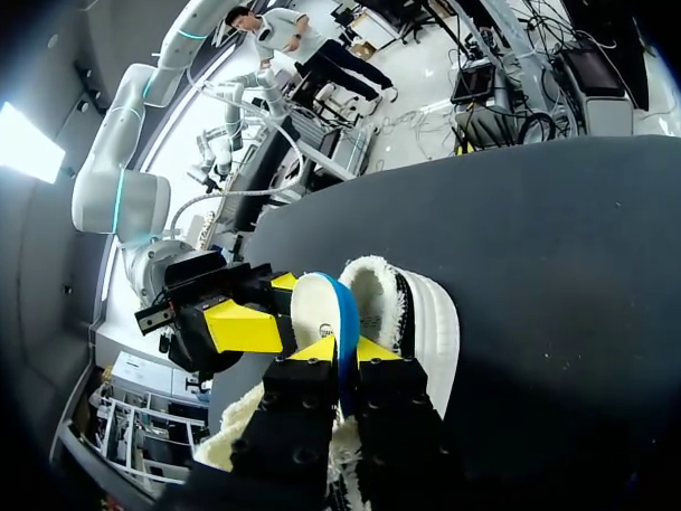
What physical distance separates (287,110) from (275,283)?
182.8 centimetres

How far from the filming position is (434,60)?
153.8 cm

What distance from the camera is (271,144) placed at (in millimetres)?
1111

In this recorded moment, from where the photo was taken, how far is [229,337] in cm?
10.9

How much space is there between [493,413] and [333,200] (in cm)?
27.3

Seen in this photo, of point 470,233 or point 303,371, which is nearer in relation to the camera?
point 303,371

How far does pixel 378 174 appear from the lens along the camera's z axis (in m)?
0.235

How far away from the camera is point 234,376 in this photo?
39.4 centimetres

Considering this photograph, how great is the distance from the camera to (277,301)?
0.522 ft

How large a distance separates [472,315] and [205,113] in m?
5.063

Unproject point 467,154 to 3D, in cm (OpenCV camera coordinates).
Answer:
(9.7, -7.7, 15.0)

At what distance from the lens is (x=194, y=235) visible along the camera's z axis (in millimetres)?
3743

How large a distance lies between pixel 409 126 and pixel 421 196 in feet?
5.414

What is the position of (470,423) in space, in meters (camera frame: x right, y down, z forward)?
(0.070, 0.092, 0.090)

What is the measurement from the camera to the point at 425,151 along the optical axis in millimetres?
1297

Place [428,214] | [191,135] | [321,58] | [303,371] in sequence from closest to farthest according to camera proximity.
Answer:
[303,371] < [428,214] < [321,58] < [191,135]

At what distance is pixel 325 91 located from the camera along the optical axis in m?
2.284

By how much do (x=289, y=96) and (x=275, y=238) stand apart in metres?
1.895

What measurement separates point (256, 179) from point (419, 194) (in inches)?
42.27

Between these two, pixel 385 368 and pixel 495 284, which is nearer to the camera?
pixel 385 368

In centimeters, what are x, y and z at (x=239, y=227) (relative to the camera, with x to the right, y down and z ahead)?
(-51.1, -14.1, 112.1)

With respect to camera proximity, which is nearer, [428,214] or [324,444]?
[324,444]

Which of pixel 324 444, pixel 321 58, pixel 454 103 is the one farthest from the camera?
pixel 321 58
